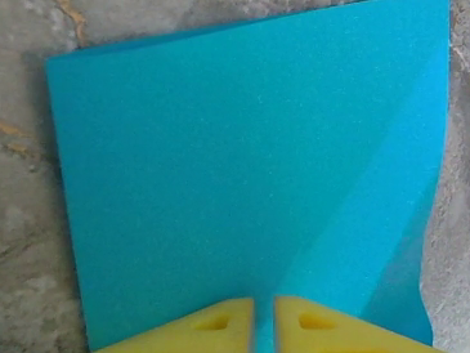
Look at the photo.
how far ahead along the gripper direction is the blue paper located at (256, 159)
About 7 millimeters.
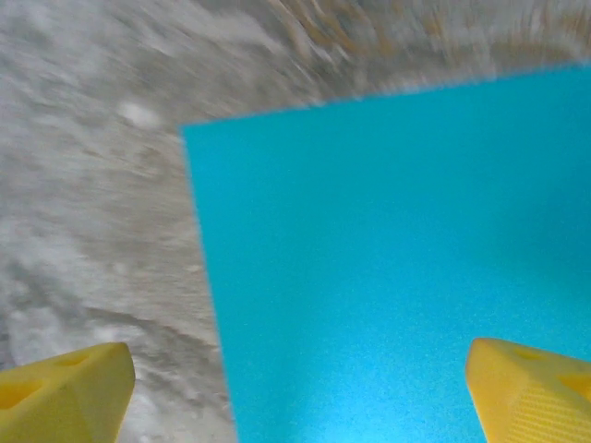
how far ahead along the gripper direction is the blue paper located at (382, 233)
About 49 millimeters.
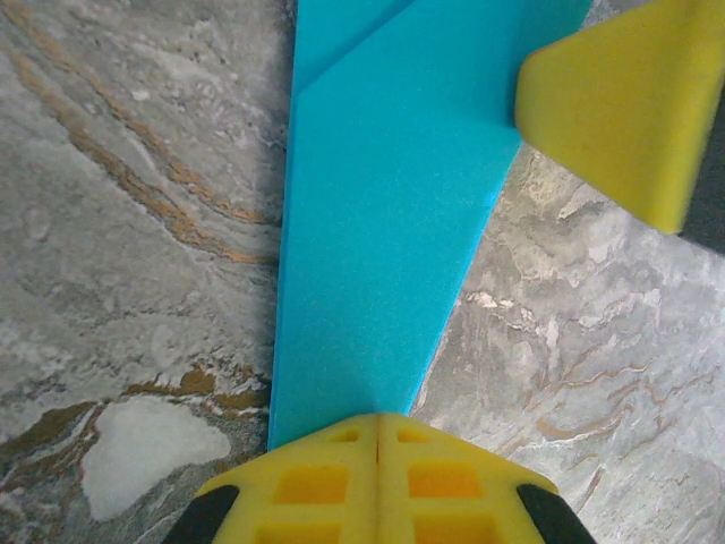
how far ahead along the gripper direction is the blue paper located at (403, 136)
About 14 millimeters.
